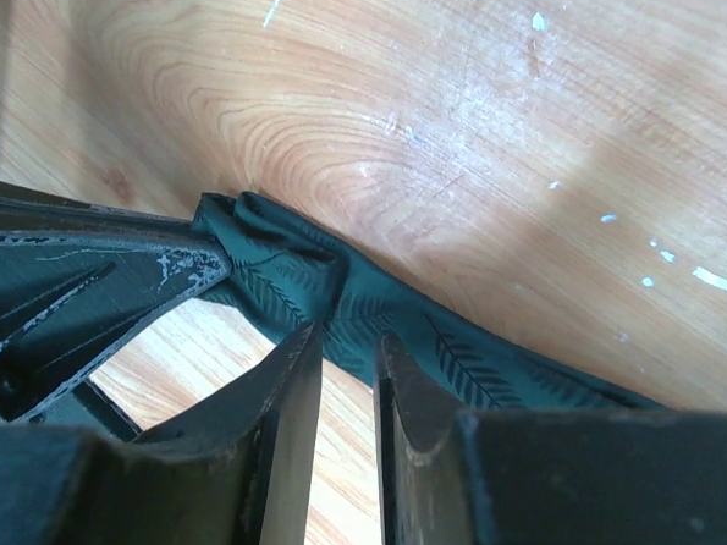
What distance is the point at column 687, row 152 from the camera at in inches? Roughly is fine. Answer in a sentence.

The depth is 4 inches.

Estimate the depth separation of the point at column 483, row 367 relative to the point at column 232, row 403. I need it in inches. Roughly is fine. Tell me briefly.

Approximately 2 inches.

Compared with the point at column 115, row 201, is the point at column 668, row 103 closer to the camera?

Yes.

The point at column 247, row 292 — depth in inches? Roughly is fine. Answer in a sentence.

It's about 7 inches away.

